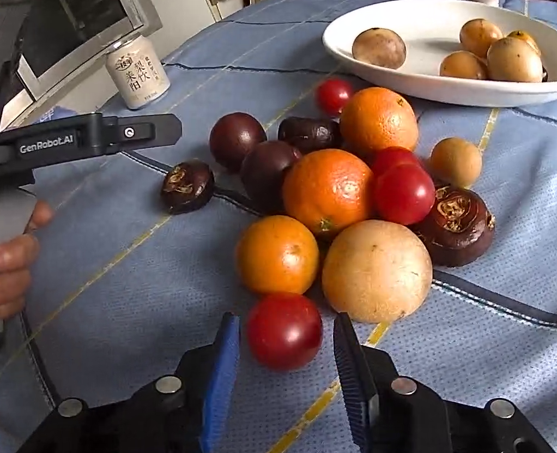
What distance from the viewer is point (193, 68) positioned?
1.414 ft

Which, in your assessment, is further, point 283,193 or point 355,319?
point 283,193

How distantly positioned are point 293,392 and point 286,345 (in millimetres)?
26

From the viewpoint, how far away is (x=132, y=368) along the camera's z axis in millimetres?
146

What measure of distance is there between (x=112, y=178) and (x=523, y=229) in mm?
327

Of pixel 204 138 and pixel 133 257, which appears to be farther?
pixel 204 138

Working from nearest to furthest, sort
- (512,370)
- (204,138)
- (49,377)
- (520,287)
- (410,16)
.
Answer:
(512,370) → (520,287) → (49,377) → (204,138) → (410,16)

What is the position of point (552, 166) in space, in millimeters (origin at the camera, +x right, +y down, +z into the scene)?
(172, -40, 157)

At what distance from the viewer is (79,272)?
0.691ft

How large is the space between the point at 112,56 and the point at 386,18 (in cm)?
33.1

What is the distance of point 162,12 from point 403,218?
1548mm

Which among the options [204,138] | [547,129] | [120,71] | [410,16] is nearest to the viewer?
[547,129]

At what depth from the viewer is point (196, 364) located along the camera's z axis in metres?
0.083

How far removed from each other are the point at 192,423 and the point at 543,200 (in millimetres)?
196

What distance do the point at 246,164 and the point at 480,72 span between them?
0.579 feet

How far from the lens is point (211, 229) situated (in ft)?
0.666

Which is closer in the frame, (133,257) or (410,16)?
(133,257)

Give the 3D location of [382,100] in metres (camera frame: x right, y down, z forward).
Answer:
(0.057, -0.071, 0.172)

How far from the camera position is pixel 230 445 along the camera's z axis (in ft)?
0.367

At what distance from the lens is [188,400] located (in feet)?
0.231

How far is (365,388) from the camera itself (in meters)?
0.068

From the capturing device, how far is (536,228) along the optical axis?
13.9cm

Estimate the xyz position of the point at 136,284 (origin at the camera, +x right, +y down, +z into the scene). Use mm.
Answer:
(-86, 34, 188)
